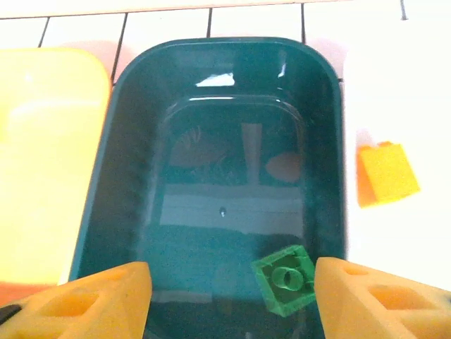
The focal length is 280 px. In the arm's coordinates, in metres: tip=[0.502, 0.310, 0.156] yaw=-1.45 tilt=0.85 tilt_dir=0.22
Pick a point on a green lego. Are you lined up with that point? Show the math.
Green lego: at (285, 272)
Going straight down, the gripper lands at: (249, 280)
Offset right in the image ≈ 0.025 m
Offset up in the image ≈ 0.004 m
Image right, in the arm's axes = (cos(yaw), sin(yaw)) = (cos(-1.45), sin(-1.45)) = (0.121, -0.993)
Image up, in the arm's axes = (-sin(yaw), cos(yaw)) = (0.993, 0.121)
Move = offset right × image right + offset up × image up = 0.025 × (0.121, -0.993) + 0.004 × (0.993, 0.121) = (0.007, -0.024) m
Goal = tip + move = (0.502, 0.310) + (0.007, -0.024) = (0.509, 0.286) m
Distance to move = √(0.007² + (-0.024)²) = 0.025 m
Lined up (within 0.02 m)? 0.025 ≥ 0.02, so no
